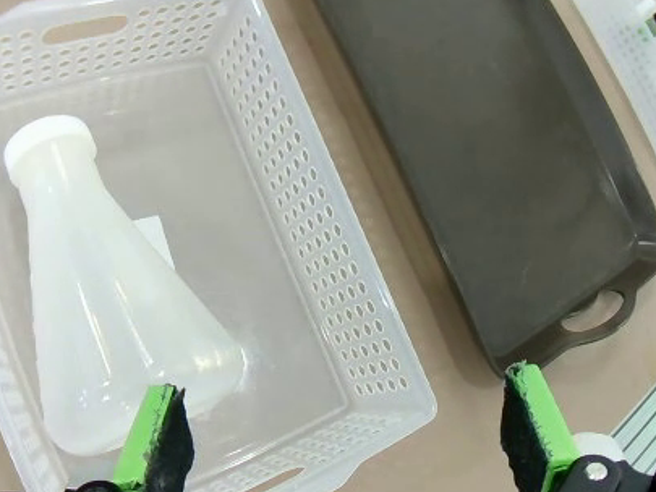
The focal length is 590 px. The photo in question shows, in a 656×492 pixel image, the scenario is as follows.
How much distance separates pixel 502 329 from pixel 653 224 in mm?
230

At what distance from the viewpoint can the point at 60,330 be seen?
0.25 meters

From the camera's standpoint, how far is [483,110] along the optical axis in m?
0.49

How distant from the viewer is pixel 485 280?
445 mm

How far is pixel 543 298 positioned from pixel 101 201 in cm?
35.4

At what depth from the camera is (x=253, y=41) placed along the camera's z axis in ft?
1.13

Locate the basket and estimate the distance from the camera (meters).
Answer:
(78, 13), 0.287 meters

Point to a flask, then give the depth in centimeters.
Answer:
[102, 298], 25.9 centimeters

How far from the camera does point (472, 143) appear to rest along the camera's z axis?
476mm

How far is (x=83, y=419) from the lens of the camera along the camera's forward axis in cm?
24.1

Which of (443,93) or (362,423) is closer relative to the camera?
(362,423)

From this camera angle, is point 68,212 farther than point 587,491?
Yes

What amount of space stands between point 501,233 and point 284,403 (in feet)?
0.75

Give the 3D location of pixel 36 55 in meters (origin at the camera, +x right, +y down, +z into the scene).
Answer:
(-0.170, -0.110, 0.300)

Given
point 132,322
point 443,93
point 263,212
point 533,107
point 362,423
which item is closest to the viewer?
point 132,322

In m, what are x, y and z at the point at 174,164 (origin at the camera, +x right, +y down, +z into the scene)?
(-0.099, -0.052, 0.366)

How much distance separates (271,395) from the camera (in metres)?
0.35

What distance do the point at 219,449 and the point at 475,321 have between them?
0.628ft

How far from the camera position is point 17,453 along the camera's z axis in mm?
219
